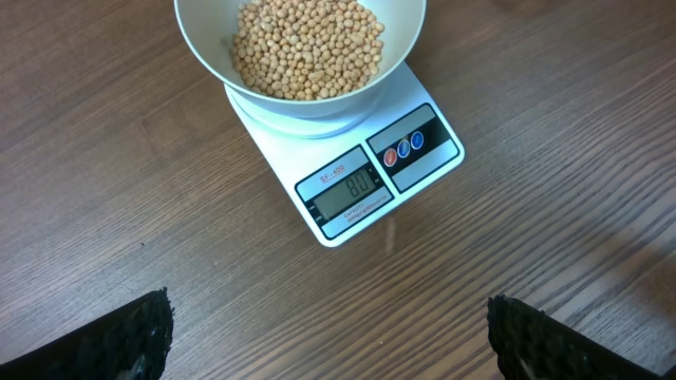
Operator: Which way and how far, horizontally and vertically, to line the fingers up with the white bowl at pixel (207, 16)? In metres, please. A rough figure will do. Format: JSON Count left and up as positive.
Robot: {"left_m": 0.09, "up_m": 0.08}
Operator: Is the white scale at pixel (383, 148) still farther away than 0.089 metres along the line the tool tip is pointing? Format: JSON
Robot: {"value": true}
Operator: How far ahead, along the approach direction, is the white bowl at pixel (207, 16) from the gripper fingers? In metres, please. A rough figure will do. Format: JSON
Robot: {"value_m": 0.20}
Operator: Does reaching the white scale at pixel (383, 148) mean moving the hand left or right? Format: JSON
Robot: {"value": "right"}
